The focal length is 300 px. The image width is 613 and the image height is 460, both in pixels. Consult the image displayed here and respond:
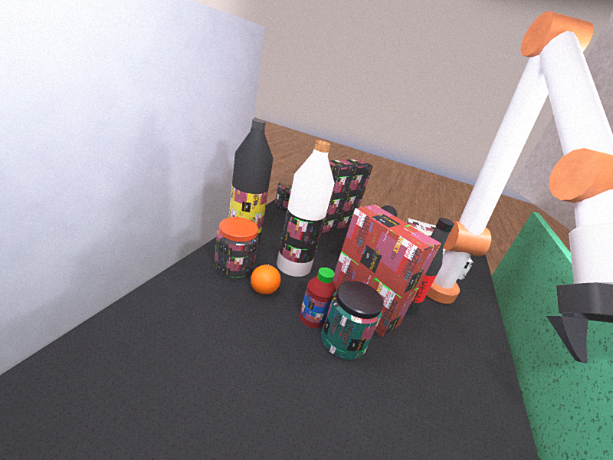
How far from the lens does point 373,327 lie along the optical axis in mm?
519

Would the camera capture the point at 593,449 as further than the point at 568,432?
No

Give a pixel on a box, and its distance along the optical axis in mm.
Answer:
(345, 192), 911 mm

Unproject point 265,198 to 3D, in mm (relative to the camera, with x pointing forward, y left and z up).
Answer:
(743, 100, 76)

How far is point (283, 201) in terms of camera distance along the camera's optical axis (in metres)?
1.000

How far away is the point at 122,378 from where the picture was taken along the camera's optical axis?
440mm

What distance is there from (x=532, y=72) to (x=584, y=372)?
54.4 centimetres

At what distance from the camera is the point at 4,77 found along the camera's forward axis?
1.578 feet

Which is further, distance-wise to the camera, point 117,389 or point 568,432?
point 568,432

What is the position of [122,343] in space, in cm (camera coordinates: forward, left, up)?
(48.6, 29.4, -18.2)

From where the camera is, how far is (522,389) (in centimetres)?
66.4

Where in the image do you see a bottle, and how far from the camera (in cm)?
(251, 176), 68.5 cm

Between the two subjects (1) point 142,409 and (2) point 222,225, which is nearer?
(1) point 142,409

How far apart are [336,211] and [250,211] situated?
11.80 inches

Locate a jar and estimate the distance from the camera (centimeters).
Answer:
(236, 247), 62.9 centimeters

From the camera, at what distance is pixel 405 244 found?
0.537 m

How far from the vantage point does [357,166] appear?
886 mm

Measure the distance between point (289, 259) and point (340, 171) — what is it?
0.987 ft

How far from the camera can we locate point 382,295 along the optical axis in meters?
0.596

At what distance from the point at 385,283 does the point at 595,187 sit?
0.333m
